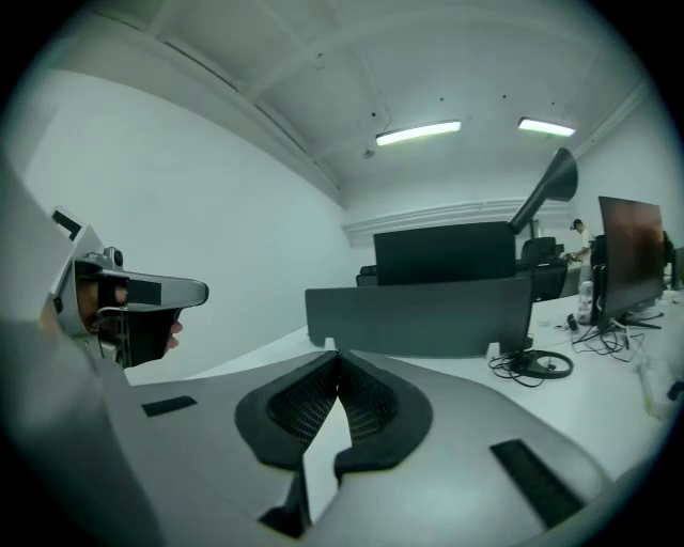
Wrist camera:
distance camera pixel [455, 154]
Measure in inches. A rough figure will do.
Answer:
98 in
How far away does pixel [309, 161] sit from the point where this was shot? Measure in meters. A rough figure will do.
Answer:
2.64 m
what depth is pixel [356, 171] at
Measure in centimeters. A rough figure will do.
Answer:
333 cm
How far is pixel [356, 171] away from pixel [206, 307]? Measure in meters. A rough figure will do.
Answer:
3.70 m
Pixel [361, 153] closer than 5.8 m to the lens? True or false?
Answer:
true
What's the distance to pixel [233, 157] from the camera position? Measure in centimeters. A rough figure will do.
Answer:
120 cm
